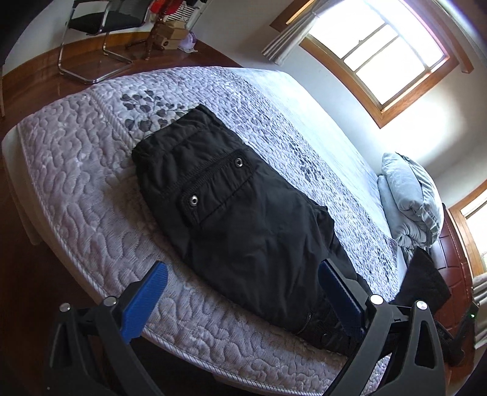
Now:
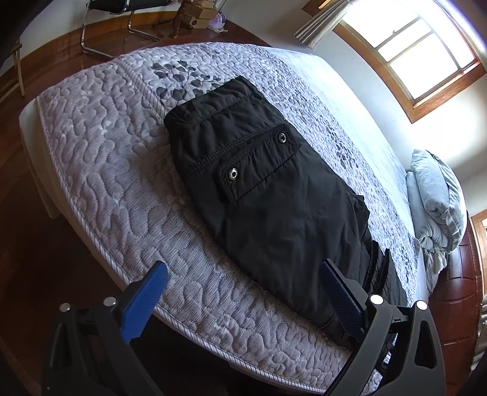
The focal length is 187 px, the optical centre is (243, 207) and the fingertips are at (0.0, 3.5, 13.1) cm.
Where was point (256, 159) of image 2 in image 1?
[215, 185]
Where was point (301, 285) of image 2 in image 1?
[268, 296]
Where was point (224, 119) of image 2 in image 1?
[184, 150]
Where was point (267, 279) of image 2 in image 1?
[234, 292]
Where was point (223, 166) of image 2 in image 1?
[184, 194]
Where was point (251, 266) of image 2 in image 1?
[218, 282]
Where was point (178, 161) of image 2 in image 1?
[145, 192]
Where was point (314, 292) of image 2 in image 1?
[282, 301]
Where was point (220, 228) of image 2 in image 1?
[186, 249]
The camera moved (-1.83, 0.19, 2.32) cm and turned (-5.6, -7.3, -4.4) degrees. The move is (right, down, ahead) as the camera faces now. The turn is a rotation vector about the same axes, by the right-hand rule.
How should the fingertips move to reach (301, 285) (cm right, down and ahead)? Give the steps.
In image 1: (268, 296)
Lens distortion: too large to triangulate
Depth ~ 21.2 cm
Right of the camera ~ 7.3 cm
Down from the camera ~ 9.9 cm
Offset = (right, down, depth) - fingertips = (7.3, 9.9, 21.2) - (0.0, 3.5, 13.1) = (7.3, 6.4, 8.1) cm
Between the fingers? no
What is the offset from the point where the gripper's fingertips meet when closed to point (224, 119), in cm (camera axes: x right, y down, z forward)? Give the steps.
In image 1: (184, 150)
Lens distortion: too large to triangulate
Depth ~ 19.8 cm
Right of the camera ~ -2.2 cm
Down from the camera ~ -10.1 cm
Offset = (right, down, depth) - fingertips = (-2.2, -10.1, 19.8) - (0.0, 3.5, 13.1) = (-2.2, -13.6, 6.7) cm
Between the fingers? no
